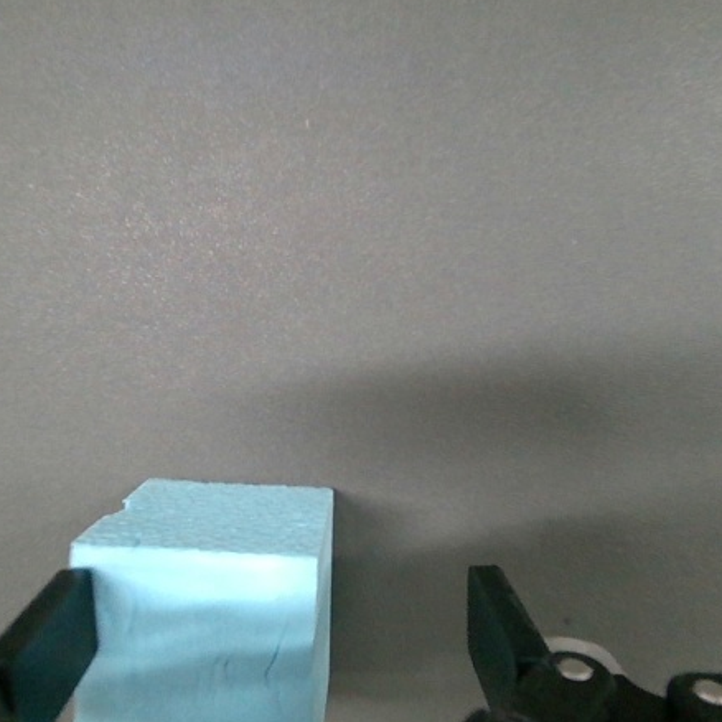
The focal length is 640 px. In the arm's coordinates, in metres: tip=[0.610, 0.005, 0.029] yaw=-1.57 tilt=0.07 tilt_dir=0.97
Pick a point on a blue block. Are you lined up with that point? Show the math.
Blue block: pixel (213, 617)
Where the gripper would land: (284, 609)
Error right in the picture ≈ -0.013 m
Error up in the picture ≈ 0.007 m
Picture right, in the arm's axes = (cos(yaw), sin(yaw)) = (cos(-1.57), sin(-1.57)) = (0.001, -1.000)
Picture up, in the arm's axes = (-sin(yaw), cos(yaw)) = (1.000, 0.001)
Move = error right × picture right + error up × picture up = -0.013 × (0.001, -1.000) + 0.007 × (1.000, 0.001) = (0.007, 0.013) m
Goal = tip + move = (0.610, 0.005) + (0.007, 0.013) = (0.617, 0.018) m
Length of the move = √(0.007² + 0.013²) = 0.015 m
Lined up (within 0.02 m)? 0.015 < 0.02, so yes
